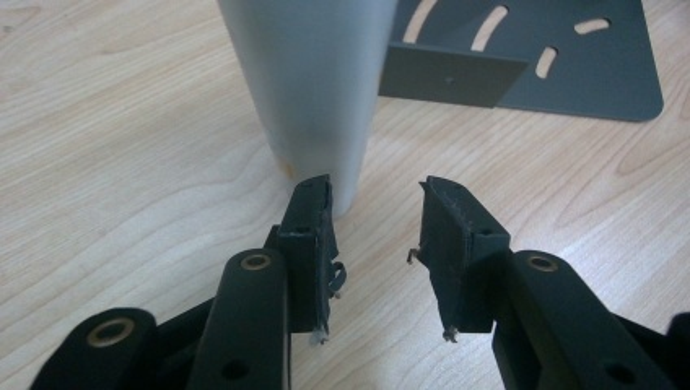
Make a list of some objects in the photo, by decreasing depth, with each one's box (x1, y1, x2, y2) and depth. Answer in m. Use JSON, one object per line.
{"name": "black metal bracket", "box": [379, 0, 664, 122], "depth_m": 0.212}
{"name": "gray cylinder", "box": [218, 0, 397, 214], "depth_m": 0.072}
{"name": "black metal bracket", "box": [412, 177, 690, 388], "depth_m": 0.065}
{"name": "black metal bracket", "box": [33, 176, 347, 390], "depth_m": 0.063}

